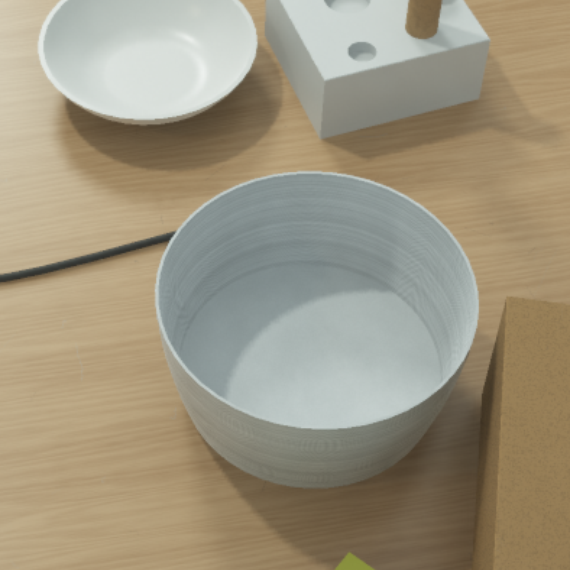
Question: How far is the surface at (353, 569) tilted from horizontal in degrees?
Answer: 0°

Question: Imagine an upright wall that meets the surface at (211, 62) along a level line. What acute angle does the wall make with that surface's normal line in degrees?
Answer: 28°

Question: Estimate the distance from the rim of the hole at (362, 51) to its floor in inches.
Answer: 0.3 inches

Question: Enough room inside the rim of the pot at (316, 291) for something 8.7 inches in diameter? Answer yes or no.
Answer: no

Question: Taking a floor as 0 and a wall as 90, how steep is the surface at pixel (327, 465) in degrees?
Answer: 80°

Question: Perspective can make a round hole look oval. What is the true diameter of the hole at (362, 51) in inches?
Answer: 0.7 inches

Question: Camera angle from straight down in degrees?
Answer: 38°

